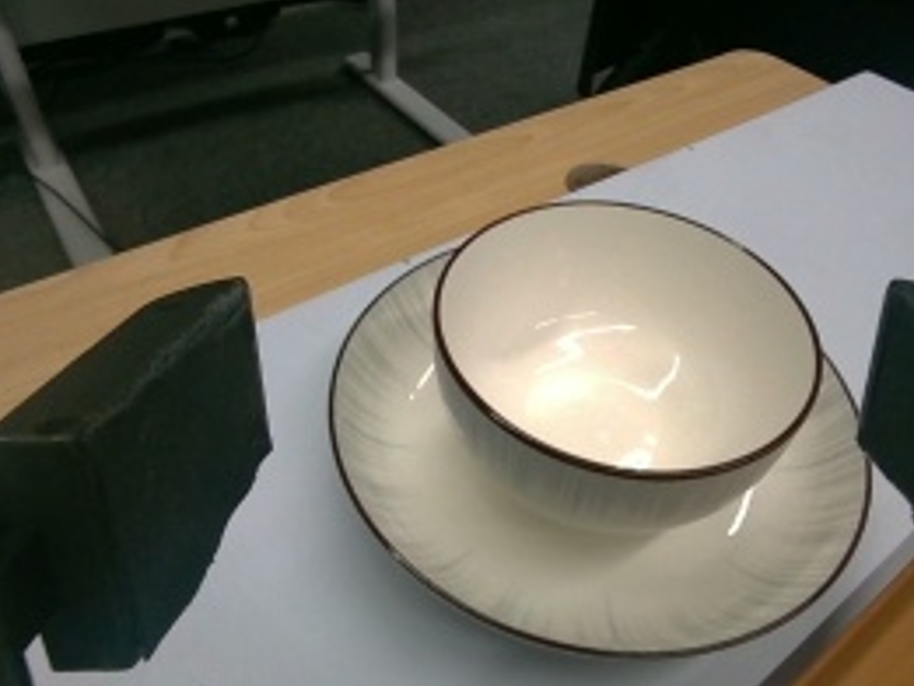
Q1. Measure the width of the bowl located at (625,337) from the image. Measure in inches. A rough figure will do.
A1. 4 in.

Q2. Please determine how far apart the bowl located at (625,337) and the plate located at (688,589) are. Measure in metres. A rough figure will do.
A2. 0.11 m.

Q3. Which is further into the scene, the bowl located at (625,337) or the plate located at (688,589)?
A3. The bowl.

